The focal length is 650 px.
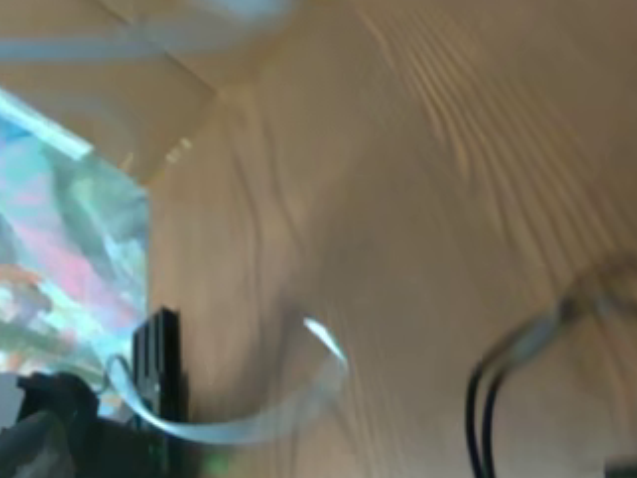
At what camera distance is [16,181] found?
1.059 metres

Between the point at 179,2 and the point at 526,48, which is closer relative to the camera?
the point at 526,48

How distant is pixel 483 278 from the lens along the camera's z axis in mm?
488

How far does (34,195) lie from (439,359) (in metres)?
0.833

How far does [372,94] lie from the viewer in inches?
28.67

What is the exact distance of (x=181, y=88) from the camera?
3.294 feet

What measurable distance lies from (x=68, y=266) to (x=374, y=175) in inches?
29.08

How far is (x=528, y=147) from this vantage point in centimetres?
51.9

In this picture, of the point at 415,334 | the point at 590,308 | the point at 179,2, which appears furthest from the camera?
the point at 179,2

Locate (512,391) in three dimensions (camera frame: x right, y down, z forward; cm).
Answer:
(13.0, 10.2, 42.3)

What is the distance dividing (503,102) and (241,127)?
45.9 cm

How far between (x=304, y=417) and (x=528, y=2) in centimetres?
43.9

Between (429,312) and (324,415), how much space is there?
125 millimetres

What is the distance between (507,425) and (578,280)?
0.356ft

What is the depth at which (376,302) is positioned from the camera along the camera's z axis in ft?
1.835

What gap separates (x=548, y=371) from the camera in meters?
0.412

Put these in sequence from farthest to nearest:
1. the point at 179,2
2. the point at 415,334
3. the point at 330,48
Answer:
the point at 179,2, the point at 330,48, the point at 415,334

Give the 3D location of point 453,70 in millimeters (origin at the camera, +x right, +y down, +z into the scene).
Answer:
(136, -169, 641)

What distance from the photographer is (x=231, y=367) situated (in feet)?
2.188

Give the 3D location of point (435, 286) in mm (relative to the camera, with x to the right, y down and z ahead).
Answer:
(95, 39, 518)

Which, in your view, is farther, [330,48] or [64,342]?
[64,342]

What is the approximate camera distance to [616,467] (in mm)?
354

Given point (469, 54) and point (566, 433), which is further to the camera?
point (469, 54)
